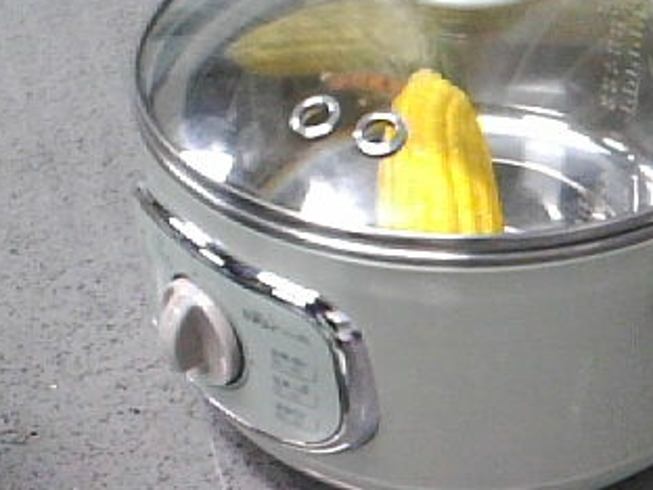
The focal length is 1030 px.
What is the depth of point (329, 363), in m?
0.318
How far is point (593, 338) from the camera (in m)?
0.313
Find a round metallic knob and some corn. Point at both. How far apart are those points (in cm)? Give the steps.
Round metallic knob: pixel (201, 346), depth ≈ 34.5 cm
Corn: pixel (438, 185), depth ≈ 34.3 cm
Gap across the image ≈ 9.6 cm
Depth gap = 34.5 - 34.3 = 0.2 cm
Distance = √(gap across the image² + depth gap²) = √(9.6² + 0.2²) = 9.6 cm
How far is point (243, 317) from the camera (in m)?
0.324
